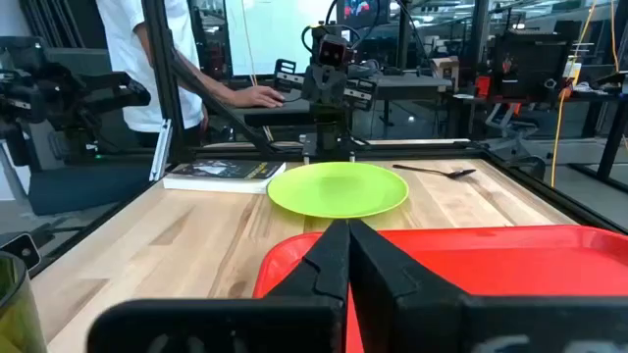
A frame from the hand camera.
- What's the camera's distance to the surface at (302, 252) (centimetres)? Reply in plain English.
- Along the camera's viewing axis, the surface at (302, 252) is 38.2 centimetres out.
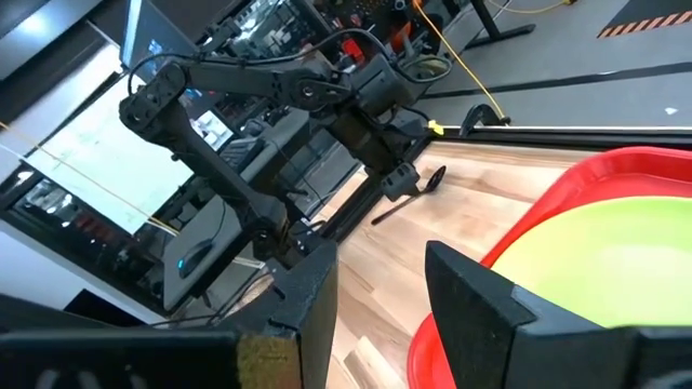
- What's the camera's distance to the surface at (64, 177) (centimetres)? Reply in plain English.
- Along the camera's viewing axis, the surface at (64, 177) is 259.4 centimetres out.
